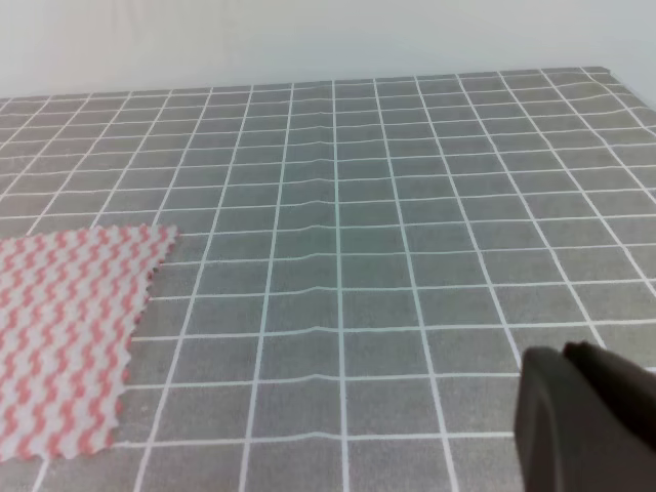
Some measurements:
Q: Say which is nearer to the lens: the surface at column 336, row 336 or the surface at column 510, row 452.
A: the surface at column 510, row 452
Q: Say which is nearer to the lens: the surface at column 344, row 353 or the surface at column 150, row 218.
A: the surface at column 344, row 353
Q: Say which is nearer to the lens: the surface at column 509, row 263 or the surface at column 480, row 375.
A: the surface at column 480, row 375
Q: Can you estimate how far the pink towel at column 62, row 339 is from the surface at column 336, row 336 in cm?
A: 18.3 cm
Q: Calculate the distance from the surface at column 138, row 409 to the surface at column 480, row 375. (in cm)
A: 20.3 cm
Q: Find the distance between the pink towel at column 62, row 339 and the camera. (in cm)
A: 41.8 cm
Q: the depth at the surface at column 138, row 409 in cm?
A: 36.4 cm
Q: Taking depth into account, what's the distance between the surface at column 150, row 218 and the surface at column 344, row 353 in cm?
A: 24.9 cm
